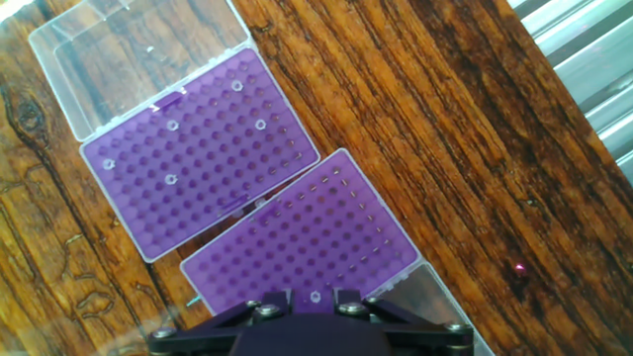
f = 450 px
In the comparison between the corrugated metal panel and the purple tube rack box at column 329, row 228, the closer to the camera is the purple tube rack box.
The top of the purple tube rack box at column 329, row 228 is 0.047 m above the table.
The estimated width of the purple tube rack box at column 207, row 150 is 0.080 m.
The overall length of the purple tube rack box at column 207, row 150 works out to 0.122 m.
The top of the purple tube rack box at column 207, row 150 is 0.046 m above the table.
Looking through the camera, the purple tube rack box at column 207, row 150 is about 0.266 m away.
